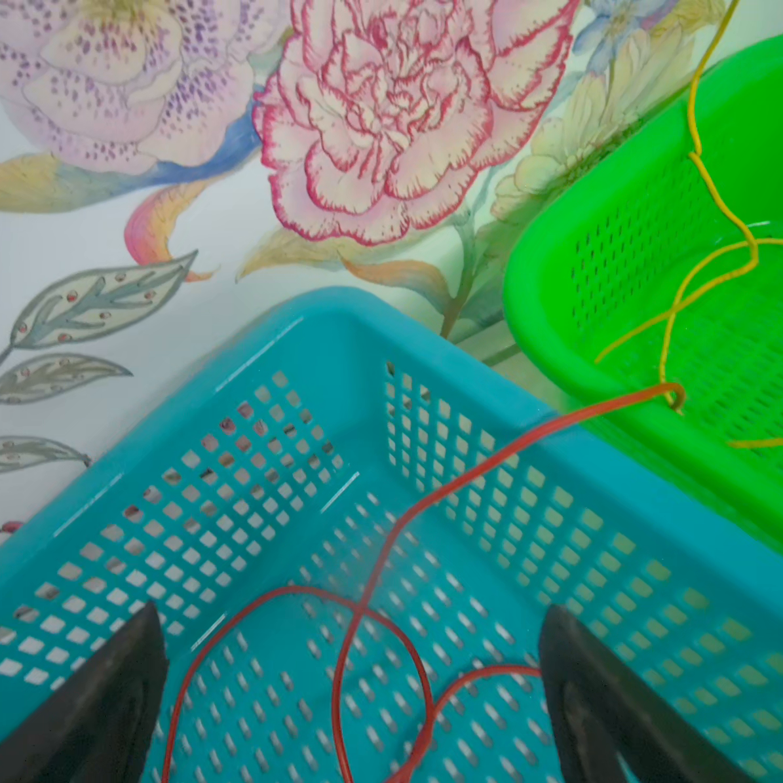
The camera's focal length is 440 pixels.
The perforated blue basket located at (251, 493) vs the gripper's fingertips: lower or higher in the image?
higher
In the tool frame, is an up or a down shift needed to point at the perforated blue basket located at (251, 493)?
down
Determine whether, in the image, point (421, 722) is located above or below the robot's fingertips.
below
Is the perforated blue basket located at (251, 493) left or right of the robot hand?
left
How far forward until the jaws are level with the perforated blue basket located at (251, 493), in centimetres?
11.6
